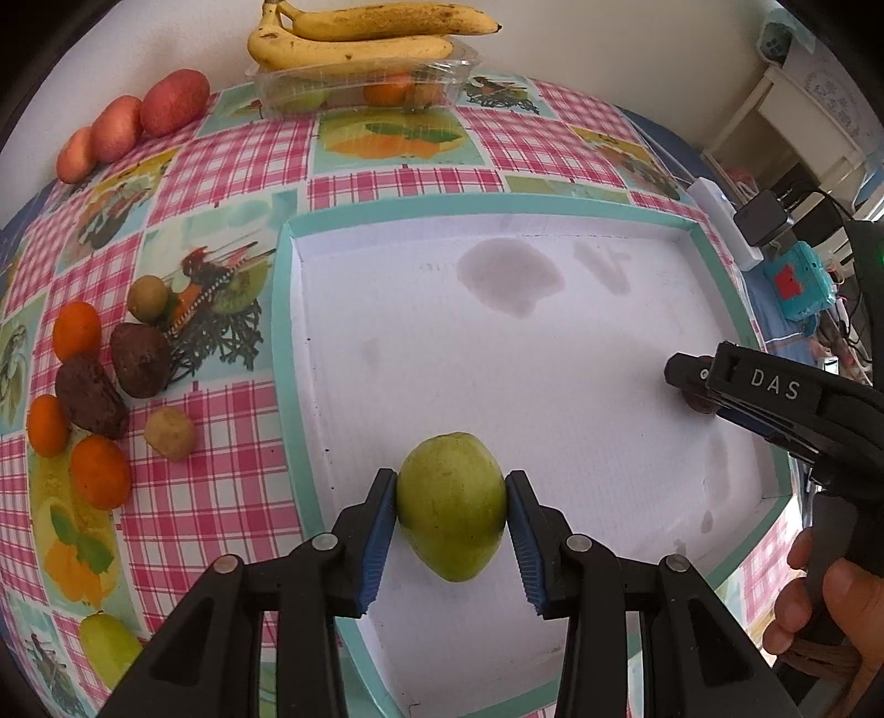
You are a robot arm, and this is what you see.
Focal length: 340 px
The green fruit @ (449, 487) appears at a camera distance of 98 millimeters.
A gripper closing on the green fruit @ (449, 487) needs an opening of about 35 millimeters.
